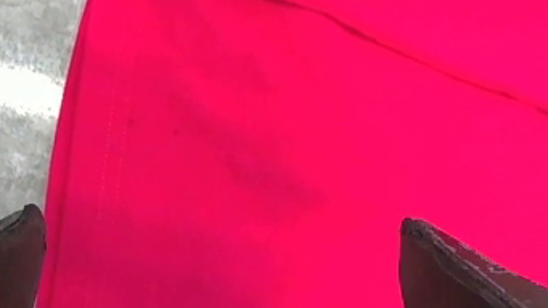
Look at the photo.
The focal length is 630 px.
> How far does the TCP still need to travel forward to reach the level of the cloth seen at (317, 63), in millimetres? No need to be exact.
137 millimetres
> how far is the cloth seen at (317, 63) off the gripper centerline, left or right, in millimetres? No need to be exact.
Right: 37 millimetres
